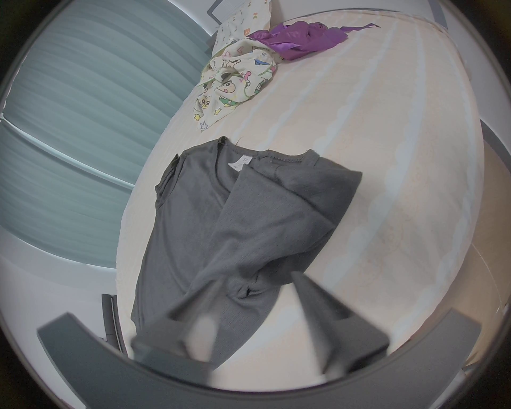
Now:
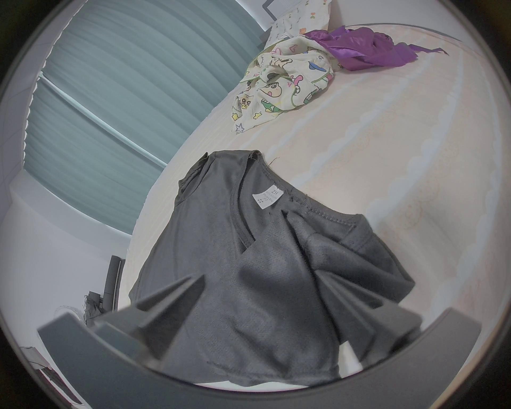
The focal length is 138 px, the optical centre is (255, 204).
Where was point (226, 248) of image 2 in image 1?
[216, 216]
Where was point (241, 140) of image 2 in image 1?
[207, 134]
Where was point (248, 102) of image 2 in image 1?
[207, 102]
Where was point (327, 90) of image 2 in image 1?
[272, 79]
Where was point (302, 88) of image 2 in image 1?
[252, 81]
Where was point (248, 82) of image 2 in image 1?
[204, 85]
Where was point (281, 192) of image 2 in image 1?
[250, 157]
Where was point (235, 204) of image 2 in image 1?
[215, 180]
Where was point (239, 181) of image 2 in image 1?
[213, 164]
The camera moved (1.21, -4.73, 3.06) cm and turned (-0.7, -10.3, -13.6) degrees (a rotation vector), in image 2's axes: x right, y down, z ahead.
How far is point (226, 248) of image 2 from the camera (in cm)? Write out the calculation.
In image 1: (216, 216)
Lens distortion: small
Corrected for the turn = (216, 216) rotated by (0.7, 10.3, 13.6) degrees = (240, 208)
Shift in y = 208 − 248 = -40 px
Pixels from centre = 208 − 204 = 4 px
Depth = (focal length × move down − pixels from centre × move ahead) / shift = (138 × (-4.73) − 4 × 3.06) / (-40) = (-652.74 − 12.24) / (-40) = -664.98 / (-40) = 16.6 cm
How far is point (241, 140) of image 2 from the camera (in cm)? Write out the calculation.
In image 1: (207, 134)
Lens distortion: too large to triangulate
Depth by eye ≈ 27.7 cm
